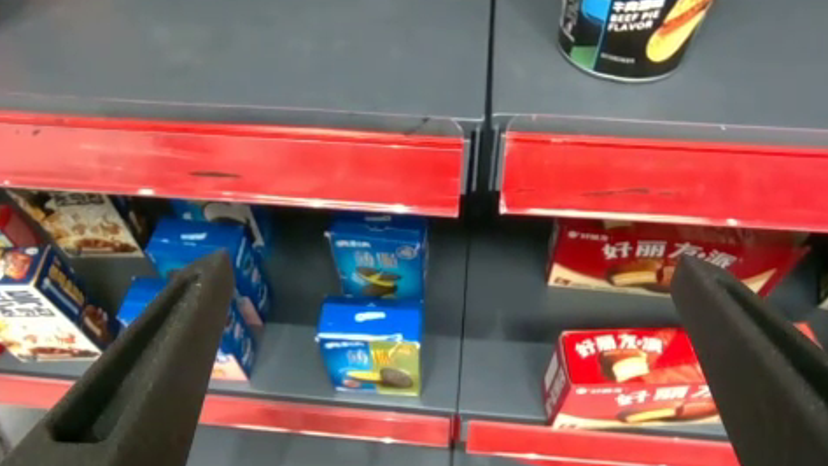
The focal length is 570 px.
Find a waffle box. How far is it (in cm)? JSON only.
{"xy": [11, 289], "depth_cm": 56.1}
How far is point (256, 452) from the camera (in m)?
1.035
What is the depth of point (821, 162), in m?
0.261
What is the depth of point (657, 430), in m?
0.623
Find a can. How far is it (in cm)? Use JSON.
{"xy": [634, 14], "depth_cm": 25.8}
